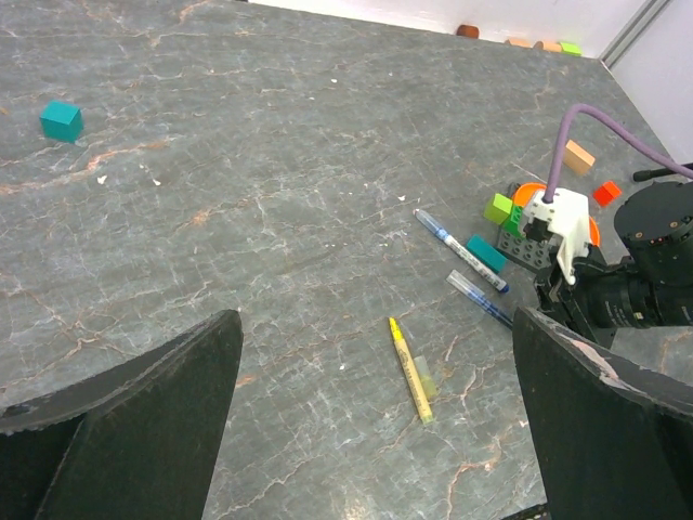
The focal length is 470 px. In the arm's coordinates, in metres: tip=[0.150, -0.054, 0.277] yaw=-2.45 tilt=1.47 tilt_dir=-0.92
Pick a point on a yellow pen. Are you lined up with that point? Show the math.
Yellow pen: at (410, 368)
Spot straight below the gripper: (261, 466)
Error right in the image ≈ 0.126 m
Error up in the image ≈ 0.090 m
Image right, in the arm's axes = (cos(yaw), sin(yaw)) = (cos(-2.45), sin(-2.45)) = (-0.770, -0.638)
Image up, in the arm's axes = (-sin(yaw), cos(yaw)) = (0.638, -0.770)
Move = error right × image right + error up × image up = 0.126 × (-0.770, -0.638) + 0.090 × (0.638, -0.770) = (-0.040, -0.150) m
Target = tip + move = (0.150, -0.054) + (-0.040, -0.150) = (0.110, -0.204) m
Length of the move = √((-0.040)² + (-0.150)²) = 0.155 m
Lined up (within 0.02 m)? 0.155 ≥ 0.02, so no
